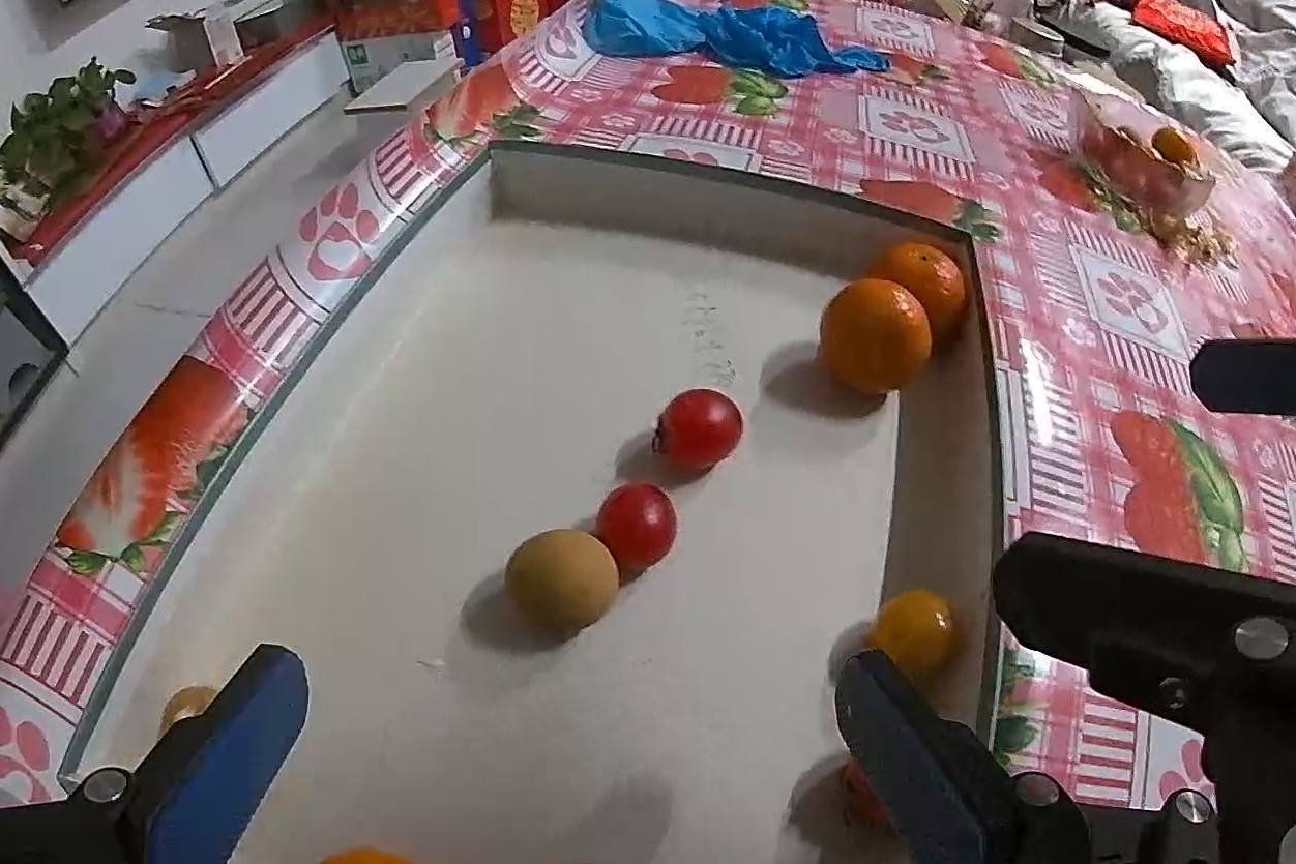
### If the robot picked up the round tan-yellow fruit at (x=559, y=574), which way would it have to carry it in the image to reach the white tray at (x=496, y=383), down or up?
up

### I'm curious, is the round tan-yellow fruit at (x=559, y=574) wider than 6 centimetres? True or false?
false

